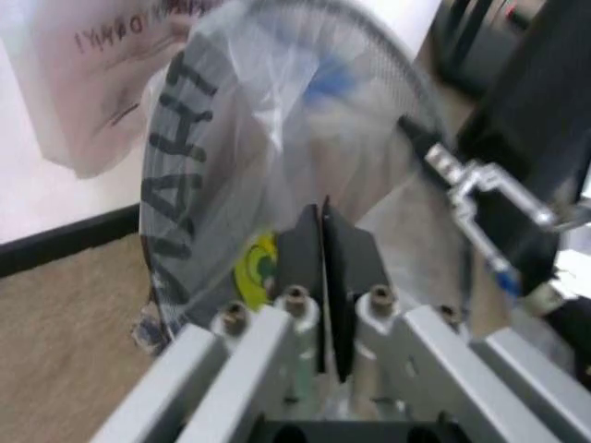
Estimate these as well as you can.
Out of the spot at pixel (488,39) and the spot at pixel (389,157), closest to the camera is the spot at pixel (389,157).
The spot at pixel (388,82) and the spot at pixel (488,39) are 120.8 centimetres apart.
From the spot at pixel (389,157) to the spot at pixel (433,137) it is 3.6 centimetres.
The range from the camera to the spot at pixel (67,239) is 46.0 centimetres.
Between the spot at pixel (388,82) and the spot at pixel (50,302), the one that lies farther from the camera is the spot at pixel (50,302).
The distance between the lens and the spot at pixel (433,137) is 24.3 centimetres.
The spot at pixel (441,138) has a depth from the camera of 24.2 centimetres.
